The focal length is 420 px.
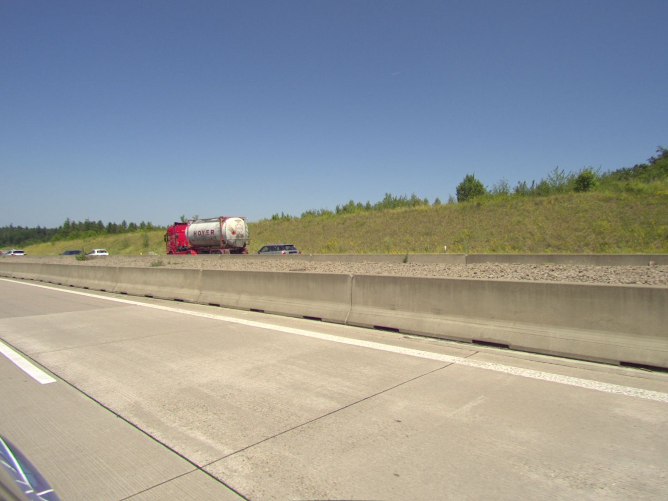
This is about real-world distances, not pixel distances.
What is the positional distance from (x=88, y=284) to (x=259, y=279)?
11.7 m

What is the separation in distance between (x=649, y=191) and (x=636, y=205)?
6.04 feet

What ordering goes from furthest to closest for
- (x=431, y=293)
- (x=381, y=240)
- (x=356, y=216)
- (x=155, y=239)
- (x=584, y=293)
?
(x=155, y=239)
(x=356, y=216)
(x=381, y=240)
(x=431, y=293)
(x=584, y=293)

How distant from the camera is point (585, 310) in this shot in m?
5.69

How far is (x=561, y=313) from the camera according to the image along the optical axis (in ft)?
19.2

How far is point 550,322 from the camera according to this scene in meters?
6.00

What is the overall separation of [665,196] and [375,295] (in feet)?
97.1

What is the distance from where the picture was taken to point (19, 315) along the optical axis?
10.1 m

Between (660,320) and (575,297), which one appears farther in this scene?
(575,297)

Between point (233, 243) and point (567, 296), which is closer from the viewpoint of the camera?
point (567, 296)

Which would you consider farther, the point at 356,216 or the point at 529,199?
the point at 356,216

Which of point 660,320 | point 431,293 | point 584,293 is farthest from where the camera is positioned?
point 431,293

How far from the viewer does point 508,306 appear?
6.40 m

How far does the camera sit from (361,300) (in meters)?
8.37

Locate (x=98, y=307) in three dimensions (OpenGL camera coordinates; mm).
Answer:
(-6605, -1541, -11822)

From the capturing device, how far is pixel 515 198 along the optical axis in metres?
36.2

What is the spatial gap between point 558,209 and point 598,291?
97.7 ft

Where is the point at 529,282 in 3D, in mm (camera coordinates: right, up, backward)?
(2925, -472, -6189)

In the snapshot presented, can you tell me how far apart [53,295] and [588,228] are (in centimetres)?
3076

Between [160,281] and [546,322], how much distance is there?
12257 mm

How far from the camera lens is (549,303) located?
19.7 feet

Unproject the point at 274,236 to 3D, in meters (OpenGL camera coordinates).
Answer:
(-7.41, 1.69, -52.56)

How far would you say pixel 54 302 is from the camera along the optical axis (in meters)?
13.0
